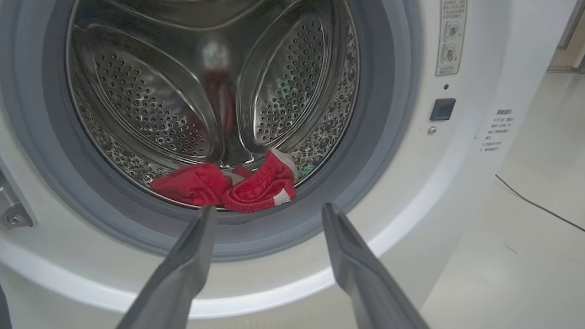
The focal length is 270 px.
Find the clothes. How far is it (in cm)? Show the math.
Position in the image: (242, 189)
Opposite edges: (171, 199), (295, 173)
Apparent size = √((295 - 171)² + (199 - 173)²) = 127 px
Physical size ≈ 14.9 cm
Distance = focal length · physical size / apparent size = 270 · 14.9 / 127 = 31.7 cm
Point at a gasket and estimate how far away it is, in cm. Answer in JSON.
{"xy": [38, 153], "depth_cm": 17.3}
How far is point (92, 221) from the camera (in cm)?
21.2
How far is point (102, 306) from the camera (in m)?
0.25
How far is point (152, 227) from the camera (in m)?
0.24
